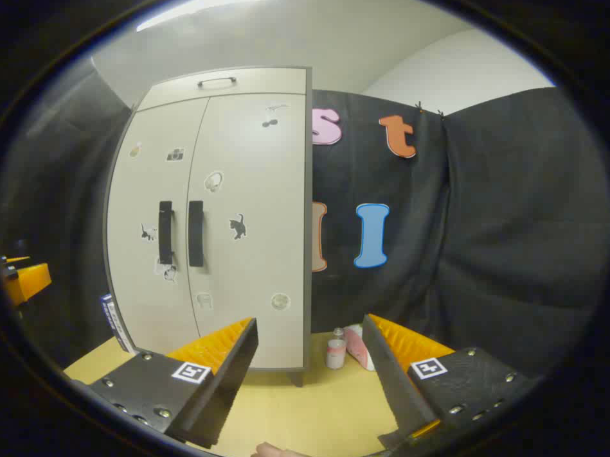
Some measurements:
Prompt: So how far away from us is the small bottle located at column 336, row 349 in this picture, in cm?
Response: 57 cm.

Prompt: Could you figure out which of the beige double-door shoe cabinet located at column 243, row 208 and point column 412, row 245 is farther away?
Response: Point column 412, row 245.

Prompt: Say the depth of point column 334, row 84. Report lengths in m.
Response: 1.88 m.

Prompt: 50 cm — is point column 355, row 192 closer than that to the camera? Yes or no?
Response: No.

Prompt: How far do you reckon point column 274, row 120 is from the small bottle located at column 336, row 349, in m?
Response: 0.78 m.

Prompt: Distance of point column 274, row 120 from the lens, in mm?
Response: 418 mm.

